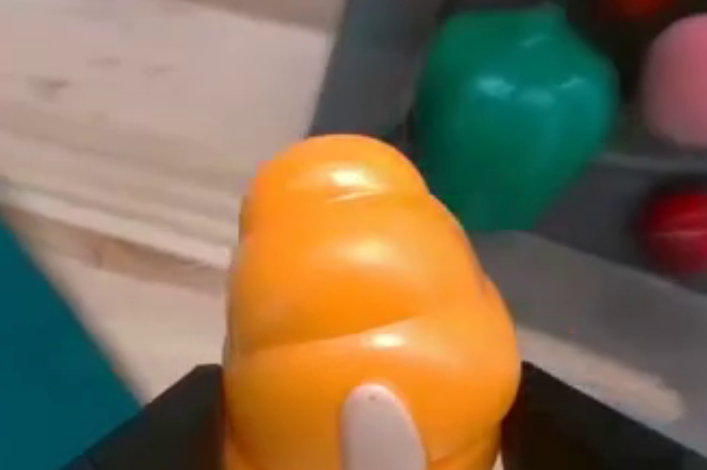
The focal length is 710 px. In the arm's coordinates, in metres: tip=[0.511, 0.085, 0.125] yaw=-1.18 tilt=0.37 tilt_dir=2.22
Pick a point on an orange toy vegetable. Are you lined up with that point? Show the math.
Orange toy vegetable: pixel (367, 347)
Spot straight below the gripper: (373, 395)
Gap right in the picture ≈ 0.002 m
Gap up in the picture ≈ 0.019 m
Picture right, in the arm's axes = (cos(yaw), sin(yaw)) = (cos(-1.18), sin(-1.18)) = (0.381, -0.925)
Picture up, in the arm's axes = (-sin(yaw), cos(yaw)) = (0.925, 0.381)
Move = gap right × picture right + gap up × picture up = 0.002 × (0.381, -0.925) + 0.019 × (0.925, 0.381) = (0.018, 0.005) m
New position = tip + move = (0.511, 0.085) + (0.018, 0.005) = (0.529, 0.090) m
Length of the move = √(0.018² + 0.005²) = 0.019 m
Lined up (within 0.02 m)? 0.019 < 0.02, so yes
